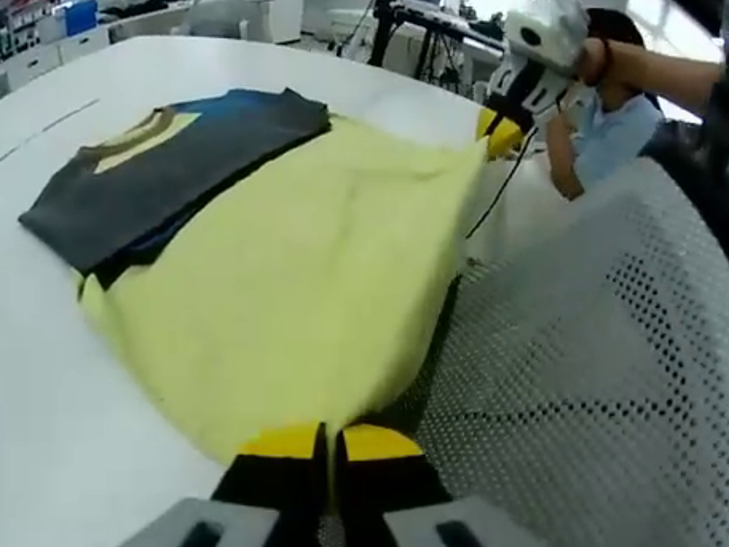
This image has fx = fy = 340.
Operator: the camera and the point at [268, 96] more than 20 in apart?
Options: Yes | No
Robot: No
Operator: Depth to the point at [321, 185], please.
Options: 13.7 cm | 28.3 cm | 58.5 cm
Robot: 28.3 cm
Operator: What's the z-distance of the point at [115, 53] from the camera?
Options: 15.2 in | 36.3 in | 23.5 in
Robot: 23.5 in
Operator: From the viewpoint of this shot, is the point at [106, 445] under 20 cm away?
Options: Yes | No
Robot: Yes
